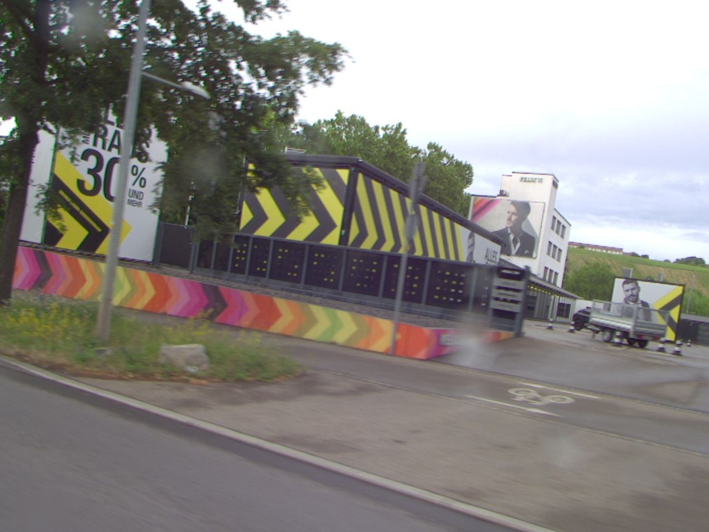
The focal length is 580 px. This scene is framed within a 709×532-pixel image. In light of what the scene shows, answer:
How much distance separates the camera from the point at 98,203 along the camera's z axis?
23251 millimetres

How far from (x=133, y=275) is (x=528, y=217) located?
63149 millimetres

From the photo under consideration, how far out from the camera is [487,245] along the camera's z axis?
4379 cm

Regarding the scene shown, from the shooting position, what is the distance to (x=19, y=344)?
9229 millimetres

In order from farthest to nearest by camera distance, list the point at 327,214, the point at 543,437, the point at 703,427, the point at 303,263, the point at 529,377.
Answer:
the point at 327,214
the point at 303,263
the point at 529,377
the point at 703,427
the point at 543,437

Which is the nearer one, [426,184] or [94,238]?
[426,184]

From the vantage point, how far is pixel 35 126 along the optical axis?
12.1 m

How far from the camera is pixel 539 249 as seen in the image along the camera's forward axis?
72.9 metres

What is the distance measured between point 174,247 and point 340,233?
23.4 ft

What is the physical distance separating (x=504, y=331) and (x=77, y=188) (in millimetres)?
16360

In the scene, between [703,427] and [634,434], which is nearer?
[634,434]

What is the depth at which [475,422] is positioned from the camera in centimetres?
727

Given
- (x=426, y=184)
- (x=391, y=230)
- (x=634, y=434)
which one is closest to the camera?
(x=634, y=434)

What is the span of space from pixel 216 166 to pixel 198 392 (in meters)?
7.18

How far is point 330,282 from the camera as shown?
21619 millimetres

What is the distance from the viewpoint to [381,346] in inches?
519

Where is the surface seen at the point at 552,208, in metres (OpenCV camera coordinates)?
(25.69, -7.12, 75.19)

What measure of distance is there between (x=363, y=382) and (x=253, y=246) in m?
15.0

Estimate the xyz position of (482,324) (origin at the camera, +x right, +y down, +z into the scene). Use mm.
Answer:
(4146, 1824, 18670)

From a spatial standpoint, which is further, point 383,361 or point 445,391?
point 383,361

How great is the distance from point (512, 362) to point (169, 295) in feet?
32.5

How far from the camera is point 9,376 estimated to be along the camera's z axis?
26.1 feet

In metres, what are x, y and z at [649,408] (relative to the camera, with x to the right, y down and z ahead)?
(4.99, 2.30, 9.52)
